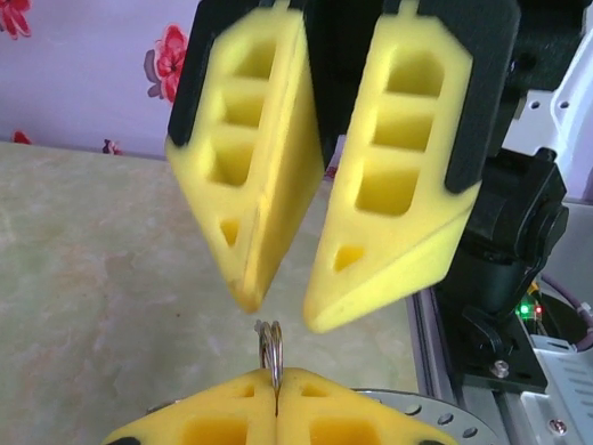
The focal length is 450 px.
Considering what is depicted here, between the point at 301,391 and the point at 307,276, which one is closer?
the point at 301,391

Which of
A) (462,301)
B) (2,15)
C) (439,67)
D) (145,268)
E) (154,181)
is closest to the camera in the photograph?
(439,67)

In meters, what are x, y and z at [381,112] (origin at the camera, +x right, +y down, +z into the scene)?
(0.016, -0.021, 0.088)

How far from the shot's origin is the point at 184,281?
0.421m

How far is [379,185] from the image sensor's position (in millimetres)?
89

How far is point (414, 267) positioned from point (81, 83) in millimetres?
762

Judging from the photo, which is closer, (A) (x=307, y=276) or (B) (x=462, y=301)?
(B) (x=462, y=301)

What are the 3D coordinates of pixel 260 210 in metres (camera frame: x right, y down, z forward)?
(-0.007, -0.002, 0.091)

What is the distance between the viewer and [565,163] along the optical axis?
13.18 inches

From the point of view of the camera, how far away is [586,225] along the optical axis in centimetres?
61.1

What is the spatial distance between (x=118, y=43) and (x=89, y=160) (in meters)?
0.185

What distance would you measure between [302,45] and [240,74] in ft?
0.051

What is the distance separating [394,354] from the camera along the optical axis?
0.361 meters

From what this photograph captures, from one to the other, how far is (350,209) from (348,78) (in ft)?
0.213

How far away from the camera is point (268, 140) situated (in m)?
0.092

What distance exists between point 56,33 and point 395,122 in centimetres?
76.3

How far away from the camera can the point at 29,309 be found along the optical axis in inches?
14.35

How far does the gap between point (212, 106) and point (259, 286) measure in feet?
0.132

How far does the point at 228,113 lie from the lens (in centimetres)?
10.0

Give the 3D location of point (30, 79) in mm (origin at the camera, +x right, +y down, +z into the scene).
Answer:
(-442, -238, 716)

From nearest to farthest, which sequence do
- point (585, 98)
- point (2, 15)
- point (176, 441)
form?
point (176, 441), point (585, 98), point (2, 15)

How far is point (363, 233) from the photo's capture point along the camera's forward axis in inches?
3.34

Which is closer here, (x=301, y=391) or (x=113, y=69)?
(x=301, y=391)
